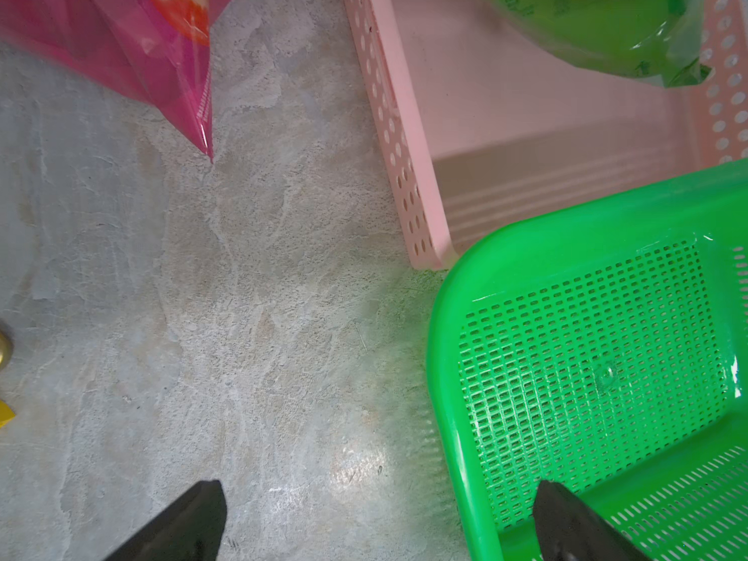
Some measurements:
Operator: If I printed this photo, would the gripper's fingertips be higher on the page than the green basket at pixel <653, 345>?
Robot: No.
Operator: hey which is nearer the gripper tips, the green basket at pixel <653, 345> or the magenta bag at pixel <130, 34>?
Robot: Closest is the magenta bag.
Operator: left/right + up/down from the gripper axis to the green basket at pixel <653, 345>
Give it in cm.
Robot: In the gripper frame, pointing the fingers straight at the green basket at pixel <653, 345> calls for a shift of 24.3 centimetres right and 8.4 centimetres down.
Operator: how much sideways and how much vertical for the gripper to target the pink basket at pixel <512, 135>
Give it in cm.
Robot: 10.6 centimetres right and 7.5 centimetres up to line up with the pink basket at pixel <512, 135>.
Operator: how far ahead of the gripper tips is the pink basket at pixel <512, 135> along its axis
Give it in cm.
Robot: 23.9 centimetres in the pointing direction.
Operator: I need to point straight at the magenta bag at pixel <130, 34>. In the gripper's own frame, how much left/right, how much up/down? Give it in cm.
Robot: The alignment correction needed for the magenta bag at pixel <130, 34> in the gripper's own frame is 10.3 centimetres left and 11.6 centimetres up.
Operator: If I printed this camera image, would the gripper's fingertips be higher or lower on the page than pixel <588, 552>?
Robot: In the camera image, the gripper's fingertips appear higher than pixel <588, 552>.
